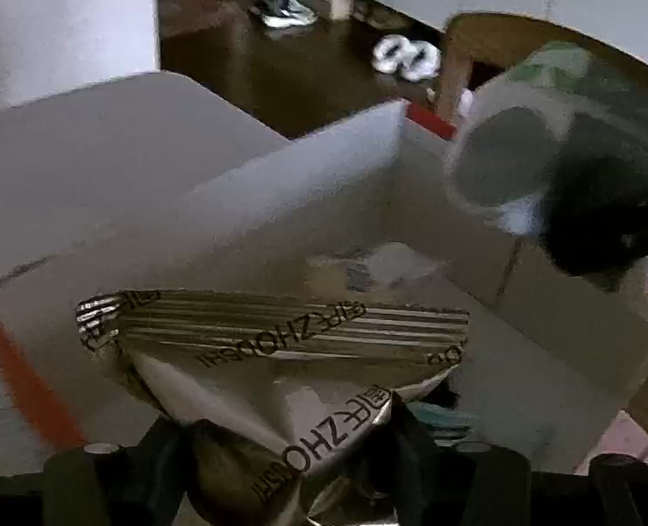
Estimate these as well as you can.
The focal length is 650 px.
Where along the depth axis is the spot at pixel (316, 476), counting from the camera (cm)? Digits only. 11.2
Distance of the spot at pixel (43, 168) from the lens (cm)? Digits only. 50.2
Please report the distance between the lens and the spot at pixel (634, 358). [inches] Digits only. 13.7
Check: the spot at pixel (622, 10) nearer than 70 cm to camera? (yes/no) no
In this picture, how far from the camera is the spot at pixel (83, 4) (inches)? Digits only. 44.1
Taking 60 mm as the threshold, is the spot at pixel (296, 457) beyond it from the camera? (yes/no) yes
